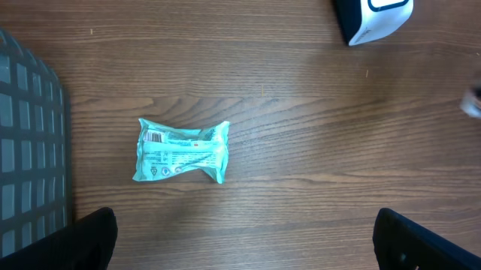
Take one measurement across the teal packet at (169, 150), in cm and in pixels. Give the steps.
Real size ≈ 12.3 cm
Edges: (137, 149), (228, 153)
Apparent size = √((228 − 137)² + (153 − 149)²) = 91 px
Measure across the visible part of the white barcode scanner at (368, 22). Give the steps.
Real size ≈ 9.4 cm
Edges: (340, 22), (403, 22)
Apparent size = 403 − 340 = 63 px
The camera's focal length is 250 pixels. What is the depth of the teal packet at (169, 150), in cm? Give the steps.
Distance from the camera = focal length × real size ÷ apparent size = 250 × 12.3 ÷ 91 = 33.8 cm
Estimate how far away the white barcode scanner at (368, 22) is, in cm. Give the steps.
Distance from the camera = focal length × real size ÷ apparent size = 250 × 9.4 ÷ 63 = 37.3 cm
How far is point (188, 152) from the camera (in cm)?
32.0
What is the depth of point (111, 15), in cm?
35.0
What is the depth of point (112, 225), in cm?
9.3
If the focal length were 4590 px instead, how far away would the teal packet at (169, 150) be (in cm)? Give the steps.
Distance from the camera = focal length × real size ÷ apparent size = 4590 × 12.3 ÷ 91 = 620.4 cm
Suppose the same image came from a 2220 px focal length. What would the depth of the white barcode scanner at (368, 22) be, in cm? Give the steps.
Distance from the camera = focal length × real size ÷ apparent size = 2220 × 9.4 ÷ 63 = 331.2 cm
